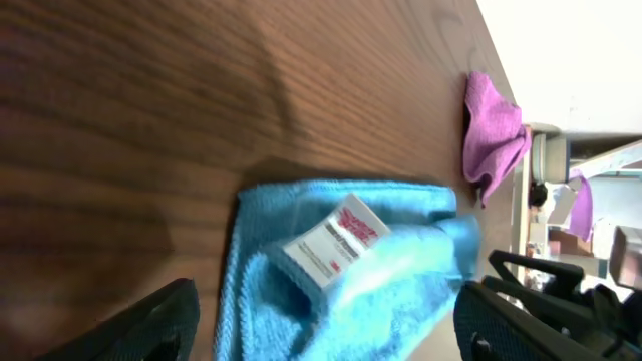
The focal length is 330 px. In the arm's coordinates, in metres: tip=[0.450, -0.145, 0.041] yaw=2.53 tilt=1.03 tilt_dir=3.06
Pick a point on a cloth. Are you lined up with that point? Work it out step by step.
Cloth: pixel (341, 291)
Where the gripper would land if lowered straight down: (214, 268)
Error right in the picture ≈ 0.022 m
Error up in the picture ≈ -0.007 m
Picture right, in the arm's axes = (cos(yaw), sin(yaw)) = (cos(2.53), sin(2.53)) = (-0.819, 0.574)
Picture up, in the arm's axes = (-sin(yaw), cos(yaw)) = (-0.574, -0.819)
Move = error right * picture right + error up * picture up = 0.022 * (-0.819, 0.574) + (-0.007) * (-0.574, -0.819) = (-0.014, 0.018) m
New position = tip + move = (0.450, -0.145) + (-0.014, 0.018) = (0.436, -0.127) m
Length of the move = sqrt((-0.014)^2 + 0.018^2) = 0.023 m
Lined up (within 0.02 m)? 0.023 >= 0.02, so no
